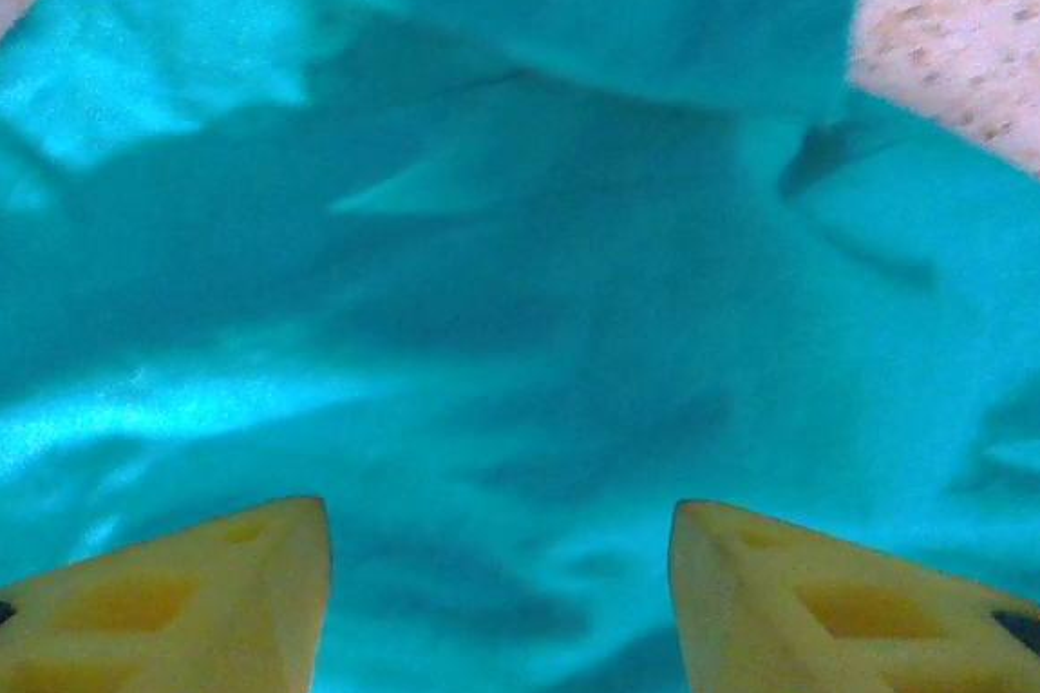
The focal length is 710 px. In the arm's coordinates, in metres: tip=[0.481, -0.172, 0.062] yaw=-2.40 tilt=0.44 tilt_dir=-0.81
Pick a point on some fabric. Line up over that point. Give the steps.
Fabric: pixel (449, 198)
Where the gripper would land: (501, 449)
Error right in the picture: about -0.010 m
Error up in the picture: about 0.048 m
Picture right, in the arm's axes = (cos(yaw), sin(yaw)) = (cos(-2.40), sin(-2.40)) = (-0.737, -0.675)
Picture up, in the arm's axes = (-sin(yaw), cos(yaw)) = (0.675, -0.737)
Move = error right * picture right + error up * picture up = -0.010 * (-0.737, -0.675) + 0.048 * (0.675, -0.737) = (0.040, -0.029) m
Target = tip + move = (0.481, -0.172) + (0.040, -0.029) = (0.521, -0.201) m
Distance to move = sqrt(0.040^2 + (-0.029)^2) = 0.049 m
Lined up already (within 0.02 m)? 0.049 >= 0.02, so no
